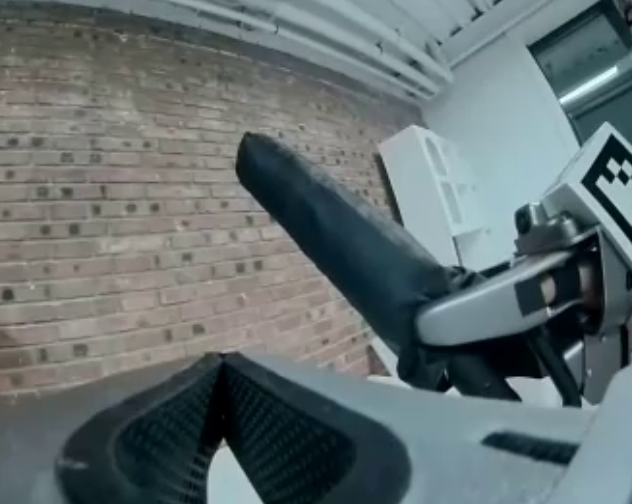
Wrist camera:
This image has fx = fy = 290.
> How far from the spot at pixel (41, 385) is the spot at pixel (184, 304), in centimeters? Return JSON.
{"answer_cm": 48.9}
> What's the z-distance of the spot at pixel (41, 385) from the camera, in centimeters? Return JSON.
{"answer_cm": 52.6}
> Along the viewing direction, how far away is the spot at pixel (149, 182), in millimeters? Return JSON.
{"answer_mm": 843}
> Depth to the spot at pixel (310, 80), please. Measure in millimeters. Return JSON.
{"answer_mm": 1657}
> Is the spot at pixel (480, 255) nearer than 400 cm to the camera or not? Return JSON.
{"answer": true}
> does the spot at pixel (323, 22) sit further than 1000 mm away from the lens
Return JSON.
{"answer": true}
